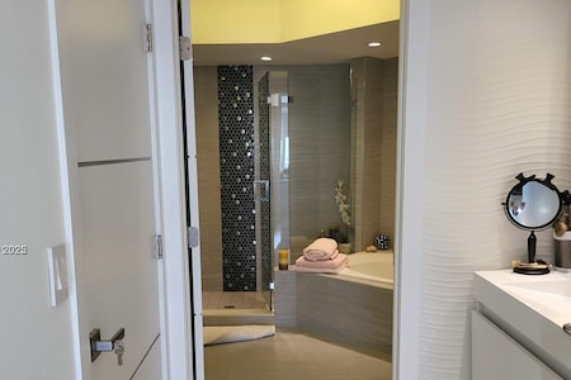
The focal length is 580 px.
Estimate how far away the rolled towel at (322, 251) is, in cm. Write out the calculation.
Opposite edges: (302, 252), (338, 247)
Actual size ~ 27.9 cm
Size in pixels = sqrt((338 - 302)**2 + (252 - 247)**2) = 36 px
Depth = focal length * actual size / size in pixels = 580 * 27.9 / 36 = 449.5 cm
